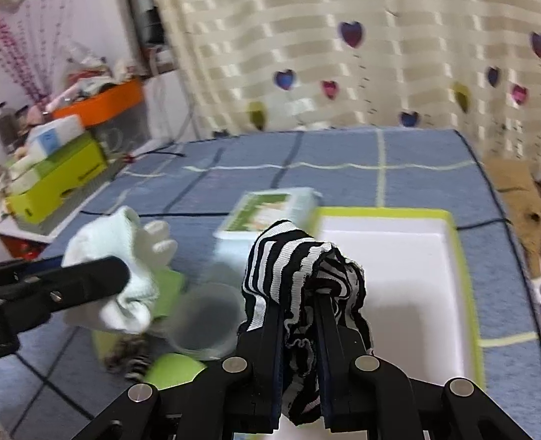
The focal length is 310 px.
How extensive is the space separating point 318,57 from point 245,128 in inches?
9.77

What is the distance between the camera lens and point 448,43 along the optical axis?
493 millimetres

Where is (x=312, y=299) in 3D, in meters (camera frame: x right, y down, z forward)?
(0.015, 0.029, 0.109)

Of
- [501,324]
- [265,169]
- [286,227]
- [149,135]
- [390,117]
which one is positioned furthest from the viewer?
[149,135]

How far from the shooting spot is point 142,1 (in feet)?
2.362

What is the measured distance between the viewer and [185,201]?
50.9cm

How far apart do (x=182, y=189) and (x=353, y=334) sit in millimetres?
505

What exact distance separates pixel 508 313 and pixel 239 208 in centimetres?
29.6

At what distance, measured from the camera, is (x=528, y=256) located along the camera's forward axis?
38.5 centimetres

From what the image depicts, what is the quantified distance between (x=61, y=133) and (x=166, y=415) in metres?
0.794

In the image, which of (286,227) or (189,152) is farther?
(189,152)

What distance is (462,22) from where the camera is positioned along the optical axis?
1.428ft

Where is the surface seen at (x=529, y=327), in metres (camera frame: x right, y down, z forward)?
(0.227, 0.095, 0.187)

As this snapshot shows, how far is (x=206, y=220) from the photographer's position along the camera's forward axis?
1.465 ft

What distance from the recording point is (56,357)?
0.284m

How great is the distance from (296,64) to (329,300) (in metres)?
0.618

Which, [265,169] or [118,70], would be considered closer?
[265,169]

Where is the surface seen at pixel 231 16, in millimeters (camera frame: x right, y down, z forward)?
(-97, -460, 583)

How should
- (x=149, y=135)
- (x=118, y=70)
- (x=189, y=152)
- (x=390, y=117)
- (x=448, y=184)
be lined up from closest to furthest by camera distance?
(x=448, y=184)
(x=390, y=117)
(x=189, y=152)
(x=118, y=70)
(x=149, y=135)

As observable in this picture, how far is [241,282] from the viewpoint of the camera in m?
0.270

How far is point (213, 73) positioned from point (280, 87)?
0.183m

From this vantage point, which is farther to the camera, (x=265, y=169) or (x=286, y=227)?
(x=265, y=169)

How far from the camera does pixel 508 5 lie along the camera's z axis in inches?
14.77
